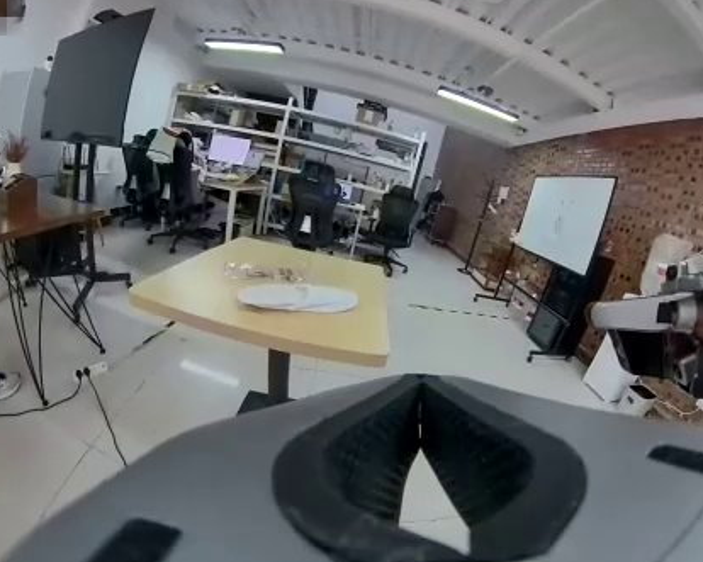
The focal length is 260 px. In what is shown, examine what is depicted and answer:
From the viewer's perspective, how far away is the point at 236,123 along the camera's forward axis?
3.411m

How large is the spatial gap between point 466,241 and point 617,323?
521.1 cm

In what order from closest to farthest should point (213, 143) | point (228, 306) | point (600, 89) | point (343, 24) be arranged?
point (228, 306), point (600, 89), point (343, 24), point (213, 143)

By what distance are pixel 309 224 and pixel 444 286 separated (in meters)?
1.892

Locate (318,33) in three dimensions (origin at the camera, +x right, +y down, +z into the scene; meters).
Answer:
(-0.626, -3.169, 2.516)

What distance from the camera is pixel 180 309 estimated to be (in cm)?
52.7

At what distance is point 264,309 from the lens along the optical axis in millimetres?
599

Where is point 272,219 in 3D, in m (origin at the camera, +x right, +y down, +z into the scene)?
(-1.184, -0.880, 3.757)

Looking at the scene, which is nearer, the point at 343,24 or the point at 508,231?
the point at 343,24

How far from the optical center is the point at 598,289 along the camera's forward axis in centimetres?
164.5

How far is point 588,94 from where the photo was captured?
4.885 feet

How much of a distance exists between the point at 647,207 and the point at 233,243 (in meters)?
2.945

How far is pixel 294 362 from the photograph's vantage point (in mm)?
1509

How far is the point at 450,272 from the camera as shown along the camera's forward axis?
3888mm

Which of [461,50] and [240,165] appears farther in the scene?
[240,165]

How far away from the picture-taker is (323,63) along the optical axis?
3.062 metres

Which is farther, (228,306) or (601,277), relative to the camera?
(601,277)

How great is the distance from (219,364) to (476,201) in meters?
5.078

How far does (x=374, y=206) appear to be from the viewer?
3683mm

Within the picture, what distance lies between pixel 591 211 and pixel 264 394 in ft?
8.684

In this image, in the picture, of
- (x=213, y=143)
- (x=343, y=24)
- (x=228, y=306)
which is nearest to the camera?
(x=228, y=306)

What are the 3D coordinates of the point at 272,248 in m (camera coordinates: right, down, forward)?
(-0.311, -0.122, 1.011)

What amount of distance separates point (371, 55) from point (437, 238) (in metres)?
4.224
